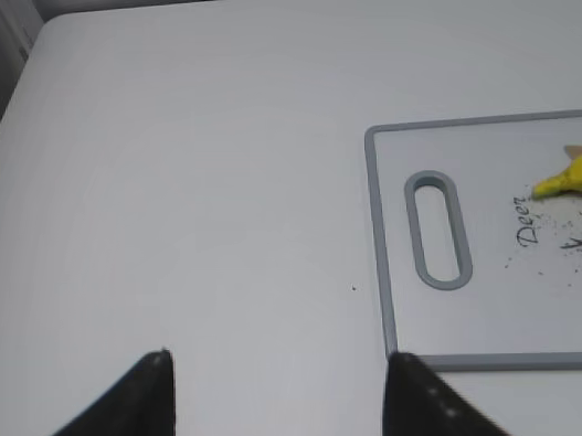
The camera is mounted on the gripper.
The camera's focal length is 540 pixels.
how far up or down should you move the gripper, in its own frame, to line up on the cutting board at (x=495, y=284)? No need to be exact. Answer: Down: 9 cm
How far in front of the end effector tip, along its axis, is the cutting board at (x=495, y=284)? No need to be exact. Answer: Approx. 26 cm
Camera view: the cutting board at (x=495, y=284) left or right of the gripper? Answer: Right
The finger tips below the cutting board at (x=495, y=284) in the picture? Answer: Yes
